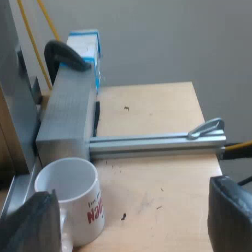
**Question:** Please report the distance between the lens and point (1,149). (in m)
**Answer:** 0.480

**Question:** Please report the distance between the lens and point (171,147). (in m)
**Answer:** 0.595

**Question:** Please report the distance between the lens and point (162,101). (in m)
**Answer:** 0.756

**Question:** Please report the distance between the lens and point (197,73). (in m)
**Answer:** 1.435

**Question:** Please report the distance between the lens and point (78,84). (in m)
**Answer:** 0.676

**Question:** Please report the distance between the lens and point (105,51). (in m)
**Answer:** 1.376

